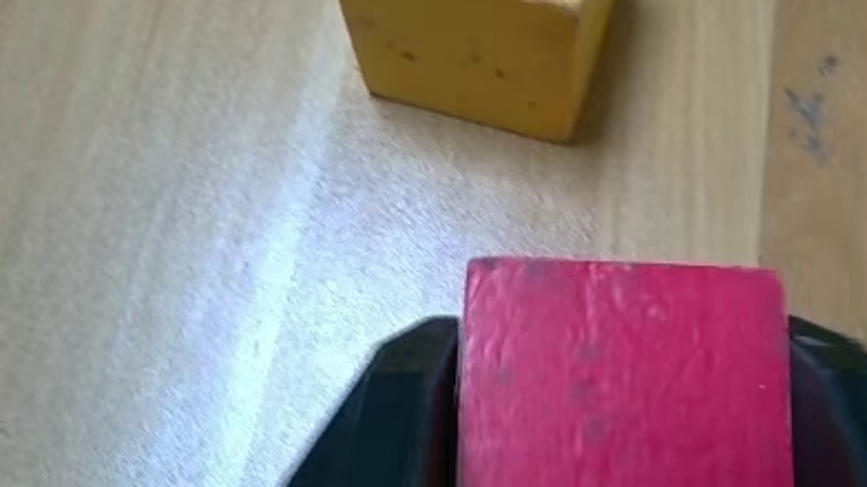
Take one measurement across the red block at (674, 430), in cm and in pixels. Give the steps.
Real size ≈ 3.9 cm
Opposite edges: (462, 427), (791, 433)
Size in the image = sqrt((791 - 462)^2 + (433 - 427)^2) = 329 px
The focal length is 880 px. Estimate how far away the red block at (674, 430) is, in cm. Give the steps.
Depth = focal length * real size / size in the image = 880 * 3.9 / 329 = 10.4 cm
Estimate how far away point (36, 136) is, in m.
0.158
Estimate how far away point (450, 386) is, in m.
0.109
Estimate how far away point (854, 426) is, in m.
0.093
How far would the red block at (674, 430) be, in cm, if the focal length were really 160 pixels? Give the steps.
Depth = focal length * real size / size in the image = 160 * 3.9 / 329 = 1.9 cm
